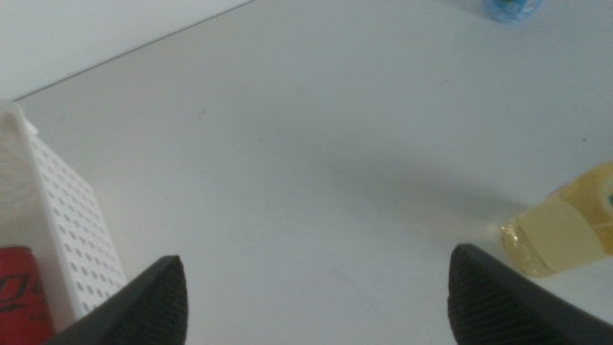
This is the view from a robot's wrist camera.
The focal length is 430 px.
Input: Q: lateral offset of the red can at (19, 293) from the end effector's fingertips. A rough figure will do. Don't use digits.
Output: Twenty-four centimetres left
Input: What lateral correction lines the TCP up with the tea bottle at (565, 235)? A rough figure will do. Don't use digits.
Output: Twenty centimetres right
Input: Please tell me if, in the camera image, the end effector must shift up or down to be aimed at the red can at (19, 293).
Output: Down
